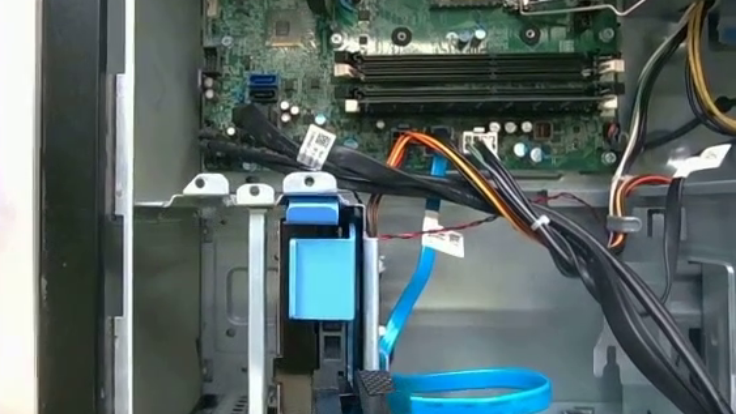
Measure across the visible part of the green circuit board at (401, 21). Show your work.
Real size ≈ 24.1 cm
Edges: (205, 18), (616, 25)
Size in pixels = √((616 − 205)² + (25 − 18)²) = 411 px
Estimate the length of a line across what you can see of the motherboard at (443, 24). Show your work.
Real size ≈ 24.2 cm
Edges: (205, 24), (617, 24)
Size in pixels = 617 − 205 = 412 px
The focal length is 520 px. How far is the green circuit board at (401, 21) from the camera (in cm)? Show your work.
Distance from the camera = focal length × real size / size in pixels = 520 × 24.1 / 411 = 30.5 cm
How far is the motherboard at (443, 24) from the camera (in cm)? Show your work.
Distance from the camera = focal length × real size / size in pixels = 520 × 24.2 / 412 = 30.5 cm
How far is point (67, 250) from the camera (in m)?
0.16
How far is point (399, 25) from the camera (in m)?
0.31
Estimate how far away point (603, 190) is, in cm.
30.1
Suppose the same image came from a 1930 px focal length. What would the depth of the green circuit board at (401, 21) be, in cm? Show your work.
Distance from the camera = focal length × real size / size in pixels = 1930 × 24.1 / 411 = 113.2 cm
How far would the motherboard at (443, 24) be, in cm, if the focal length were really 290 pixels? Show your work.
Distance from the camera = focal length × real size / size in pixels = 290 × 24.2 / 412 = 17.0 cm
